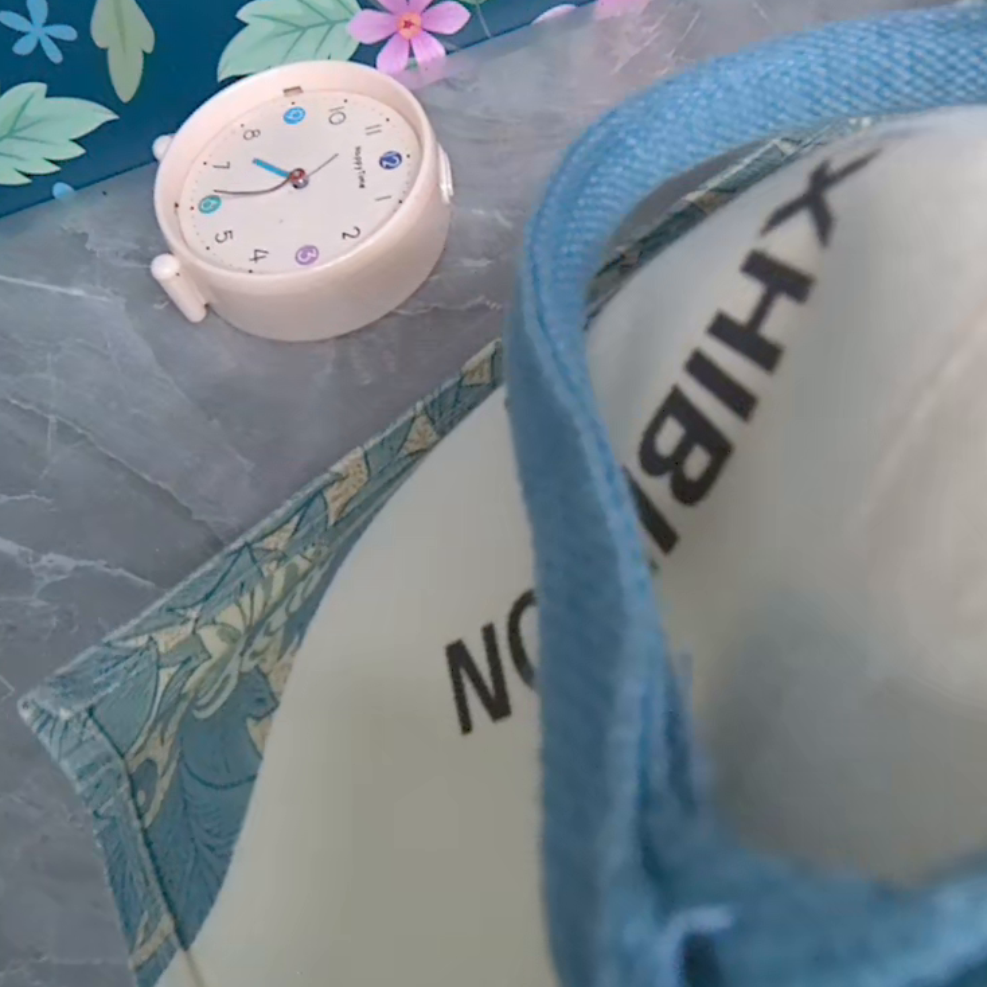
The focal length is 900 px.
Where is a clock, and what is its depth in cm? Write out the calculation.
Pixel: (307, 180)
Edges: (155, 197), (449, 204)
Size in the image = sqrt((449 - 155)^2 + (204 - 197)^2) = 294 px
Physical size ≈ 13.0 cm
Depth = focal length * physical size / size in the image = 900 * 13.0 / 294 = 39.8 cm
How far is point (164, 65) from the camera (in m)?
0.443
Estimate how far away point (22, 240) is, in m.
0.453
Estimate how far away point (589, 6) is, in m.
0.493
